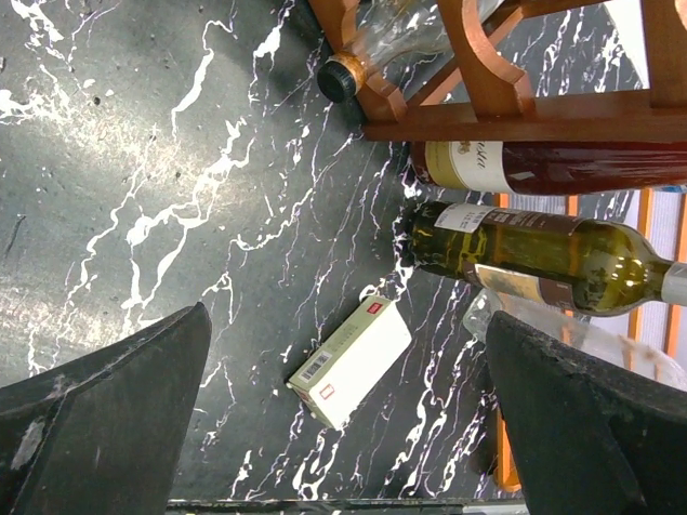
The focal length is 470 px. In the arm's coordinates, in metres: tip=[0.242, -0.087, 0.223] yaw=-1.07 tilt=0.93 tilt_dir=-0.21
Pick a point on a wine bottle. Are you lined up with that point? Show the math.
Wine bottle: at (581, 265)
Spot straight below the gripper: (137, 233)
Offset right in the picture ≈ 0.249 m
Offset up in the picture ≈ -0.028 m
Picture right, in the arm's axes = (cos(yaw), sin(yaw)) = (cos(-1.07), sin(-1.07)) = (0.480, -0.877)
Picture up, in the arm's axes = (-sin(yaw), cos(yaw)) = (0.877, 0.480)
Move = offset right × picture right + offset up × picture up = 0.249 × (0.480, -0.877) + (-0.028) × (0.877, 0.480) = (0.095, -0.232) m
Goal = tip + move = (0.242, -0.087) + (0.095, -0.232) = (0.337, -0.319) m
Distance to move = √(0.095² + (-0.232)²) = 0.251 m
Lined up (within 0.02 m)? 0.251 ≥ 0.02, so no
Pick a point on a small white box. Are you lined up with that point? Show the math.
Small white box: at (332, 382)
Spot straight below the gripper: (137, 233)
Offset right in the picture ≈ 0.132 m
Offset up in the picture ≈ -0.136 m
Picture right, in the arm's axes = (cos(yaw), sin(yaw)) = (cos(-1.07), sin(-1.07)) = (0.480, -0.877)
Picture up, in the arm's axes = (-sin(yaw), cos(yaw)) = (0.877, 0.480)
Move = offset right × picture right + offset up × picture up = 0.132 × (0.480, -0.877) + (-0.136) × (0.877, 0.480) = (-0.056, -0.181) m
Goal = tip + move = (0.242, -0.087) + (-0.056, -0.181) = (0.186, -0.268) m
Distance to move = √((-0.056)² + (-0.181)²) = 0.189 m
Lined up (within 0.02 m)? 0.189 ≥ 0.02, so no
